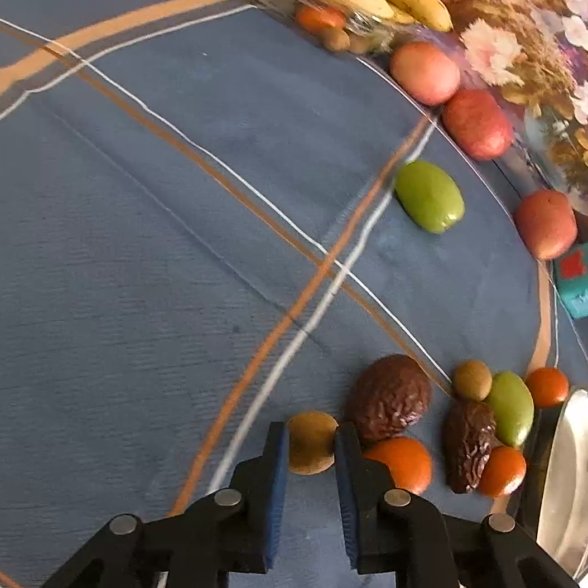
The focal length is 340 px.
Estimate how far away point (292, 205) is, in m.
0.161
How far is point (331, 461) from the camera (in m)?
0.127
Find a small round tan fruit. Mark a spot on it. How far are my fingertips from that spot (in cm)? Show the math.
Where the fingertips would meet: at (305, 429), depth ≈ 13.1 cm
Small round tan fruit: at (310, 450), depth ≈ 12.4 cm
Forward = object depth − fingertip depth = 12.4 − 13.1 = -0.7 cm
Right of the fingertips ≈ 0.2 cm
Down from the fingertips ≈ 0.7 cm
Total distance = √(forward² + right² + down²) = √((-0.7)² + 0.2² + 0.7²) = 1.0 cm
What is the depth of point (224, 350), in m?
0.131
